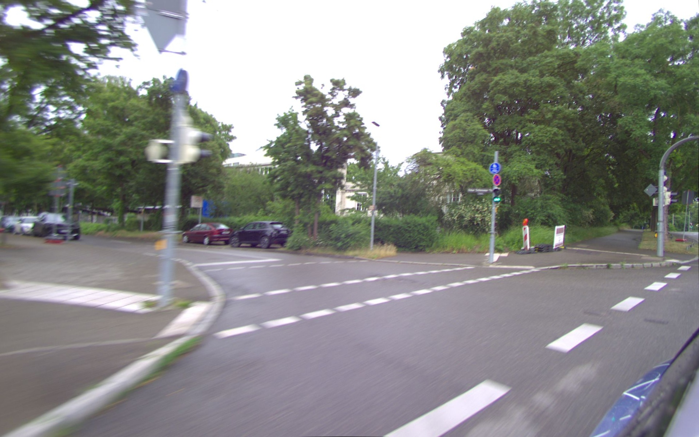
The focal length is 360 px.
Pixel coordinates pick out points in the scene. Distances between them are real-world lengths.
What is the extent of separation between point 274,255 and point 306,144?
217 inches

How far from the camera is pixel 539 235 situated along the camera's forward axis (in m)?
17.1

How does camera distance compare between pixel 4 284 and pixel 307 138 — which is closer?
pixel 4 284

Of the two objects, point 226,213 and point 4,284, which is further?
point 226,213

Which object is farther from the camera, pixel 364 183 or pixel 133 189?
pixel 133 189

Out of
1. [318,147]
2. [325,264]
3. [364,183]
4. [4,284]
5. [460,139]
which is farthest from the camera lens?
[364,183]

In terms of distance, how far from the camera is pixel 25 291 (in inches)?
232

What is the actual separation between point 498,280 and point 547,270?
3.45m

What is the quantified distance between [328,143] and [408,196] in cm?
636

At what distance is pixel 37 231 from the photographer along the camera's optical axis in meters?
23.4

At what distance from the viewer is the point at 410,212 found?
21.5m

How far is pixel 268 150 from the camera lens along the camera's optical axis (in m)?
19.0

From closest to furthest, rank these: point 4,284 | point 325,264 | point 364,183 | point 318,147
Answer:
point 4,284 → point 325,264 → point 318,147 → point 364,183

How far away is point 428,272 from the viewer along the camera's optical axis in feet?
33.7

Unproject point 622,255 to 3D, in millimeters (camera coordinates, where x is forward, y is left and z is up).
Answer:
(14877, -11421, -1644)

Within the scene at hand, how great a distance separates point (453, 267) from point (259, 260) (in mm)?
6677

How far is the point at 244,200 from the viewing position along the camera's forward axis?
30.2 metres

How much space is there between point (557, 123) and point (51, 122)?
98.8 feet

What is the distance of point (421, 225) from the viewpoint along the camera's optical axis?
1802cm

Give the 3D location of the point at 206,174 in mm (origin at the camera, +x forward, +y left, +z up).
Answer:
(26512, 10116, 2800)

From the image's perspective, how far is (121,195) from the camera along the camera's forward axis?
33.3m

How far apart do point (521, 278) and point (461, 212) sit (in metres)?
9.25

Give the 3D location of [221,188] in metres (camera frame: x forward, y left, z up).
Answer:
(26.84, 9.15, 1.85)
